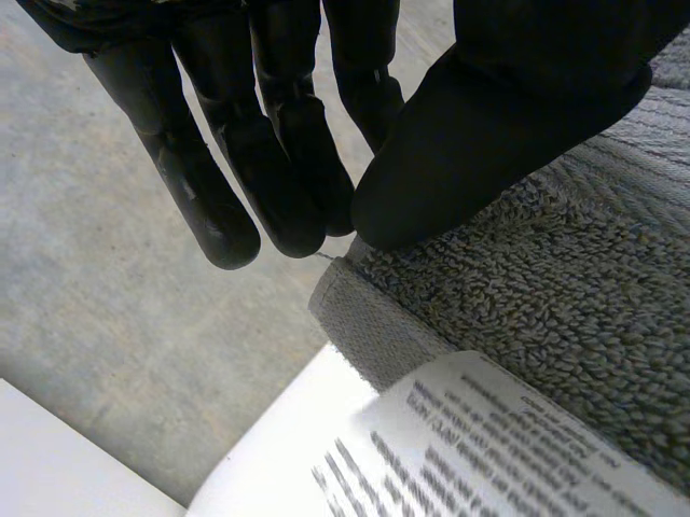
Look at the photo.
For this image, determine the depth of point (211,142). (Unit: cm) ~44.7 cm.
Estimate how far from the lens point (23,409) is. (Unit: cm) ~41.0 cm.
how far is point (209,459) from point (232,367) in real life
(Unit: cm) ~11.0 cm.
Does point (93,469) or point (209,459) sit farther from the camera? Point (209,459).
